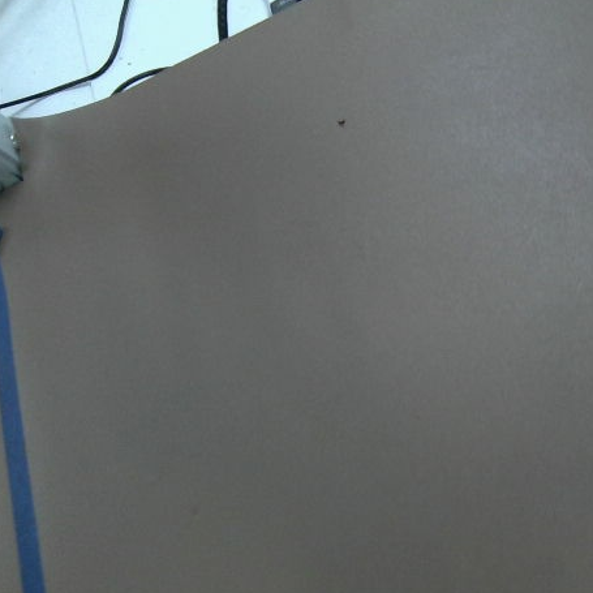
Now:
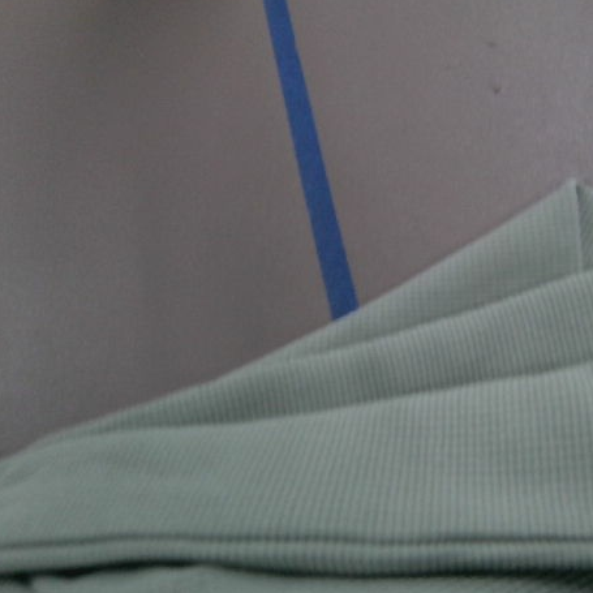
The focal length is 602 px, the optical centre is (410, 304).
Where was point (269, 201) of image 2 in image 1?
out of view
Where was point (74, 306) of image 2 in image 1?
out of view
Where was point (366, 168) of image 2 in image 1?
[82, 591]
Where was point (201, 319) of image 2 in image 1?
out of view
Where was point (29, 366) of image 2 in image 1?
out of view
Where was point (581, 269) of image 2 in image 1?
out of view
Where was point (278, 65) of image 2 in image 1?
[10, 462]
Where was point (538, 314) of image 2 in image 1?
out of view
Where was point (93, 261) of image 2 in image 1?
out of view
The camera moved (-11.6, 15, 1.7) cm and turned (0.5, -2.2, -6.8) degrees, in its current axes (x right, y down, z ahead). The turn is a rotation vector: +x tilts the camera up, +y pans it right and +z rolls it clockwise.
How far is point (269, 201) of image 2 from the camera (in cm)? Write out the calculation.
Match in image 1: out of view, so can't triangulate
Depth by eye ~ 22.8 cm
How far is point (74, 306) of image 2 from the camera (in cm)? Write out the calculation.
Match in image 1: out of view, so can't triangulate
Depth by eye ~ 23.2 cm
